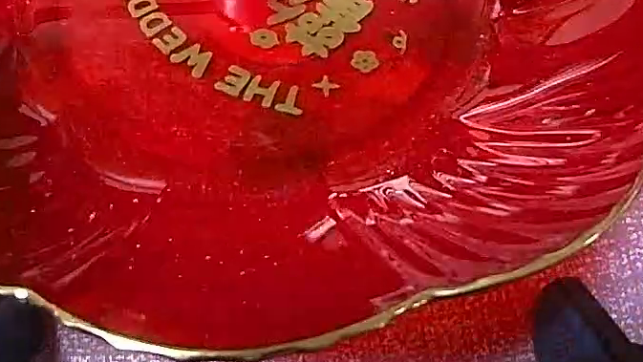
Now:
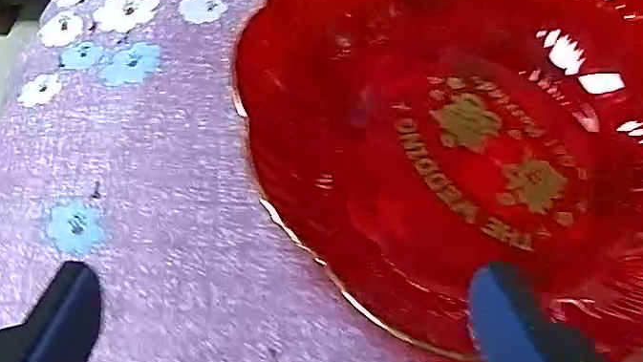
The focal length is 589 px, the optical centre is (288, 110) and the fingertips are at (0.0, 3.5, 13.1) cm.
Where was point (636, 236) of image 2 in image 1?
[499, 79]
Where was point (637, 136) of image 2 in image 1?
out of view
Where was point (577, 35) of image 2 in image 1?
out of view
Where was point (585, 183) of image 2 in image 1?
[408, 7]
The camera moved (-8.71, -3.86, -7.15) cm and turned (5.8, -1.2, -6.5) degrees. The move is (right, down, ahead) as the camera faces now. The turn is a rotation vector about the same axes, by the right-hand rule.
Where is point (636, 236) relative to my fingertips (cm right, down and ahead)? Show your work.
Same point in image 1: (499, 79)
Lens distortion: too large to triangulate
Depth by eye ≈ 19.7 cm
Right of the camera ≈ 13.6 cm
Down from the camera ≈ 4.9 cm
Offset = (right, down, depth) - fingertips = (13.6, 4.9, 19.7) - (0.0, 3.5, 13.1) = (13.6, 1.4, 6.6) cm
Would closing now pinch that exact spot? no
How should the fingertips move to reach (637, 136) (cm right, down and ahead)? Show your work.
Same point in image 1: out of view, so can't triangulate
Depth by eye ≈ 22.1 cm
Right of the camera ≈ 15.1 cm
Down from the camera ≈ 1.1 cm
Offset = (right, down, depth) - fingertips = (15.1, 1.1, 22.1) - (0.0, 3.5, 13.1) = (15.1, -2.4, 9.0) cm
Would closing now pinch that exact spot? no
